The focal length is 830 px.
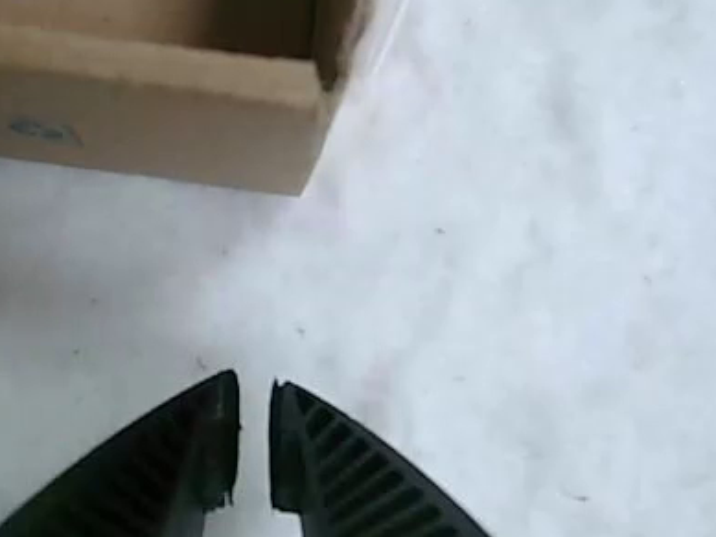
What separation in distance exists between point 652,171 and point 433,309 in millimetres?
54

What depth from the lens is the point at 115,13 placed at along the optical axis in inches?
6.55

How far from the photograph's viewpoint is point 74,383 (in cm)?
15.7

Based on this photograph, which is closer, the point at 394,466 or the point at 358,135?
the point at 394,466

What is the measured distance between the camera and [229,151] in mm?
137

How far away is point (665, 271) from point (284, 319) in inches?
3.07

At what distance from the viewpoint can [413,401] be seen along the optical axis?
0.164m

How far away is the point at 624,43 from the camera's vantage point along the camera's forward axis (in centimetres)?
17.7

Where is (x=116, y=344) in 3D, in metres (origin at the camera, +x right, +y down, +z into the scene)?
(-0.047, 0.015, 0.159)

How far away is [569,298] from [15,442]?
0.371 feet

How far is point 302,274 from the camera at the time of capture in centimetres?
16.5

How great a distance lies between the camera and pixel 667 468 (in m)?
0.168

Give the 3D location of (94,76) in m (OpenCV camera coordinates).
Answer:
(-0.034, -0.025, 0.106)

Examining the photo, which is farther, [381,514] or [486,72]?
[486,72]

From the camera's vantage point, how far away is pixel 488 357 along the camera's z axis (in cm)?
16.7

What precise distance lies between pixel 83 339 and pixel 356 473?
0.071 metres

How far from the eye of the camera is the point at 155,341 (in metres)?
0.160

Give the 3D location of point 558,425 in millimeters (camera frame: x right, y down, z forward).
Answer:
(40, 31, 167)

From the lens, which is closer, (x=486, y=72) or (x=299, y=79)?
(x=299, y=79)

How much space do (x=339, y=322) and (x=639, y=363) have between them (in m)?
0.061
